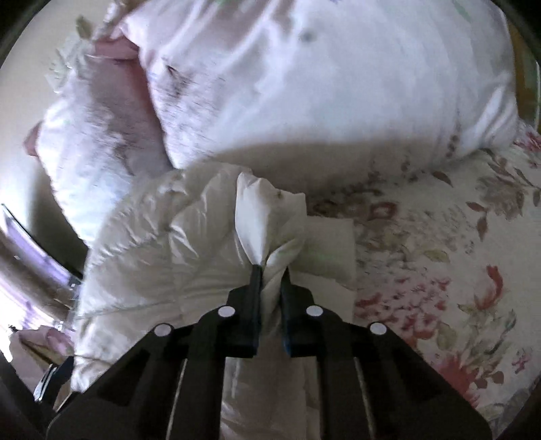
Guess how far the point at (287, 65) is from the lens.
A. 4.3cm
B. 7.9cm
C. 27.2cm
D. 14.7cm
D
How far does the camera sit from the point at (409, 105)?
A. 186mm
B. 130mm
B
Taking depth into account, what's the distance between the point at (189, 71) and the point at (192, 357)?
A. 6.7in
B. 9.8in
B
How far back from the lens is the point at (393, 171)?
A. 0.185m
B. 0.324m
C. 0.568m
A
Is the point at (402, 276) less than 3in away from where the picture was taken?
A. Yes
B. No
B
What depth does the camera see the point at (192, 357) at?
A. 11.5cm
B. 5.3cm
B
